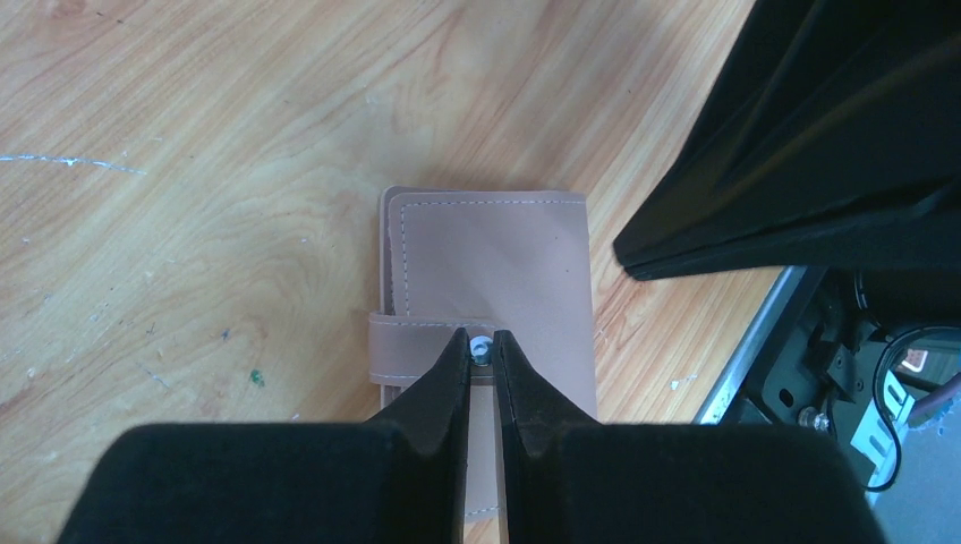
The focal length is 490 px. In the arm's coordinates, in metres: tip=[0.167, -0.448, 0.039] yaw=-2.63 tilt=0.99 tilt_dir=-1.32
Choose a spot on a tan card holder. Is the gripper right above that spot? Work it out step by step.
Tan card holder: pixel (485, 261)
Spot straight below the gripper: (457, 332)
Gap right in the image ≈ 0.003 m
Gap up in the image ≈ 0.024 m
Image right, in the arm's axes = (cos(yaw), sin(yaw)) = (cos(-2.63), sin(-2.63)) = (-0.872, -0.490)
Image up, in the arm's axes = (-sin(yaw), cos(yaw)) = (0.490, -0.872)
Move = gap right * image right + gap up * image up = 0.003 * (-0.872, -0.490) + 0.024 * (0.490, -0.872) = (0.009, -0.022) m
Goal = tip + move = (0.167, -0.448) + (0.009, -0.022) = (0.176, -0.470) m
Distance to move = sqrt(0.009^2 + (-0.022)^2) = 0.024 m
Lined up (within 0.02 m)? 0.024 >= 0.02, so no
